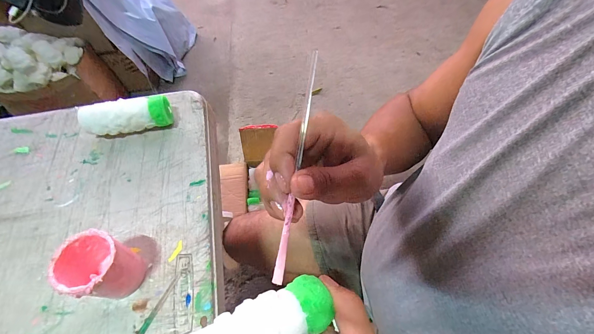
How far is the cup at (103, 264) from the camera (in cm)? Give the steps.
Edge pixels: (48, 265), (147, 265)
True size across the line of sight ≈ 9.1 cm
Size in the image = 147 − 48 = 99 px
Focal length ≈ 270 px
Distance = focal length × true size / size in the image = 270 × 9.1 / 99 = 24.8 cm
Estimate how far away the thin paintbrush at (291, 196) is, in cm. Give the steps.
Edge pixels: (317, 49), (276, 285)
True size across the line of sight ≈ 18.2 cm
Size in the image = √((317 − 276)² + (285 − 49)²) = 240 px
Distance = focal length × true size / size in the image = 270 × 18.2 / 240 = 20.5 cm
